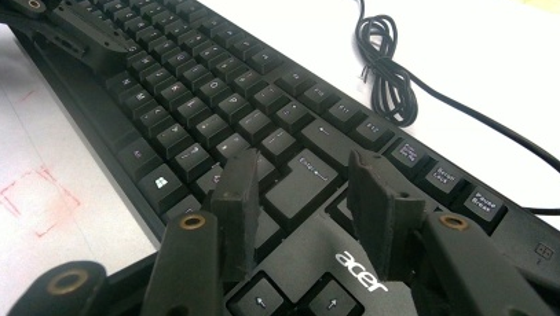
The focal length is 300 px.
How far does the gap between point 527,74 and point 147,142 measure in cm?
26.5

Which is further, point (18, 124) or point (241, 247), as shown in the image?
point (18, 124)

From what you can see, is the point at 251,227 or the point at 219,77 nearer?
the point at 251,227

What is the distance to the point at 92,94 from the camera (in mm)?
182

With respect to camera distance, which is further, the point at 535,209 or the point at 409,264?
the point at 535,209

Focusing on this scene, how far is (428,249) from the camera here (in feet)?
0.217

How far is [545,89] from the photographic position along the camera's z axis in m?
0.208

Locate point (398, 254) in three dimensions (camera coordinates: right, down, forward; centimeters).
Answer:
(3.0, 2.4, 7.5)

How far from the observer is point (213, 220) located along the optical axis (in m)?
0.070

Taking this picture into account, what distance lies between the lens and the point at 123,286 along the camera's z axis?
61 millimetres

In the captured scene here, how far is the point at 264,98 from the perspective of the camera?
17.1 centimetres

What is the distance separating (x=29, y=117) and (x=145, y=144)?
10.5cm

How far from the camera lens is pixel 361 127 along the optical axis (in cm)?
15.7

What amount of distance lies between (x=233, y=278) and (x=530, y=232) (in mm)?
128

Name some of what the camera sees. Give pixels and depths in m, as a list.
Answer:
- faint red square (39, 198): 0.160 m
- Enter key (306, 180): 0.140 m

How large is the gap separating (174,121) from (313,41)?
0.136 metres

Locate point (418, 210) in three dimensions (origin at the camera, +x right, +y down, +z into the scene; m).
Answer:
(0.033, 0.013, 0.072)

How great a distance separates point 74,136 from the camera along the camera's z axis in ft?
0.607
